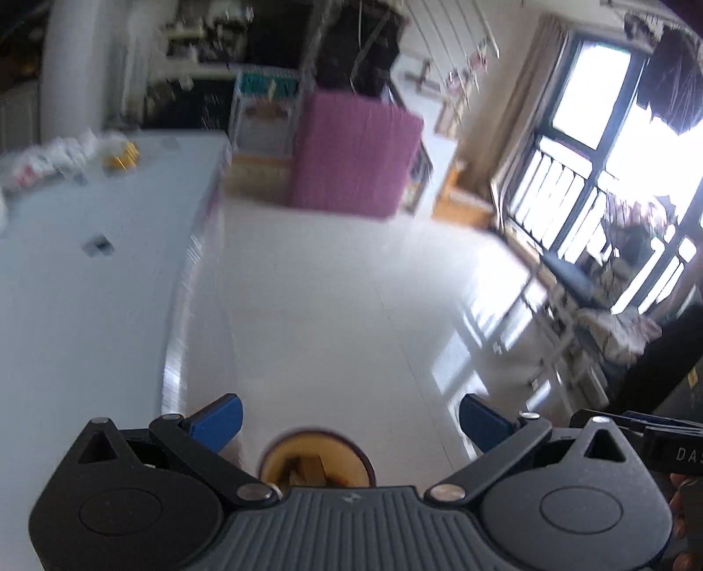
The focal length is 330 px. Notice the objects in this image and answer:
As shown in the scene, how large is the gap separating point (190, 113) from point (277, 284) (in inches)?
52.47

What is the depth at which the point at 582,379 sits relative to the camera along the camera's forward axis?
4.702 ft

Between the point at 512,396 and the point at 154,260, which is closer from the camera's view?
the point at 154,260

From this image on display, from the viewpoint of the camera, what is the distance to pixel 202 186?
33.4 cm

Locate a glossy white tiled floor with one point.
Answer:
(352,285)

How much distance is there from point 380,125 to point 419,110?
1.259 ft

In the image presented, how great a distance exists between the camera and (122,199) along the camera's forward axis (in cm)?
27.9

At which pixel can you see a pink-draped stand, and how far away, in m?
(356,156), 1.787 m

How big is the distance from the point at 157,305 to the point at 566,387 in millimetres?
1809

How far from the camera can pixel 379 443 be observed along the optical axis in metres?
1.007

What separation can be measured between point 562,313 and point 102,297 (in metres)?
2.153

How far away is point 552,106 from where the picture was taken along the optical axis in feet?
6.505

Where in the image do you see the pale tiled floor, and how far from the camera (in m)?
(352, 307), 1.461 m

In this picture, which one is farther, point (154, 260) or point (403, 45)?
point (403, 45)

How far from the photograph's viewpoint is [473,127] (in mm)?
2384

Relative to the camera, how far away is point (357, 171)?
186.4 centimetres

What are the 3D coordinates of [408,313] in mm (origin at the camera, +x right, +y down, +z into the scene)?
(274, -33, 1531)

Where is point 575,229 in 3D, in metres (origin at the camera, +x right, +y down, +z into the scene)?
(1.738, -0.705, 2.022)

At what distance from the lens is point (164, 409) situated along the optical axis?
146 mm

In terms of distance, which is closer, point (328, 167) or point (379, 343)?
point (379, 343)
